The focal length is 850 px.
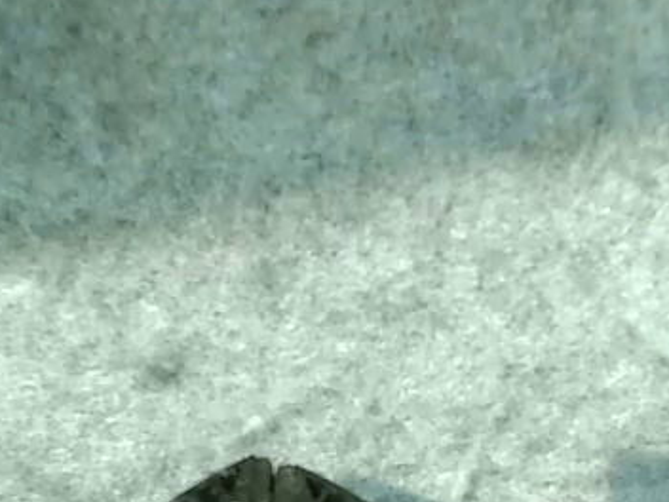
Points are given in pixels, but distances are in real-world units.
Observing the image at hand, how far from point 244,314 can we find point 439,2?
0.058m

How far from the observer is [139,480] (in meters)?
0.146

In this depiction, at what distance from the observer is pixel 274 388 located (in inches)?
5.63

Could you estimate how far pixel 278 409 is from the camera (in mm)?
143

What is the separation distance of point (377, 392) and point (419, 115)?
4.6 cm

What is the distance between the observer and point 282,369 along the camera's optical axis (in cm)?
14.3

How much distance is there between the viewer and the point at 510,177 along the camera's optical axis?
0.138 m

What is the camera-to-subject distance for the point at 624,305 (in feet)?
0.451

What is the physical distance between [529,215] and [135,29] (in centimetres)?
7.0

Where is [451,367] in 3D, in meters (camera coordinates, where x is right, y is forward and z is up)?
(0.019, 0.140, -0.019)

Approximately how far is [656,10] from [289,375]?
0.081m

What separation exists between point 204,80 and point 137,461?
2.55 inches

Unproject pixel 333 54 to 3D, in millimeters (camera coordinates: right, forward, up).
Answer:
(0, 139, 31)

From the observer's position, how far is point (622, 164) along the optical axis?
0.136m

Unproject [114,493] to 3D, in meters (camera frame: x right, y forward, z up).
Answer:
(-0.038, 0.147, -0.042)

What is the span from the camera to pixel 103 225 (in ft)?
0.471

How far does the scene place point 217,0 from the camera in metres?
0.140
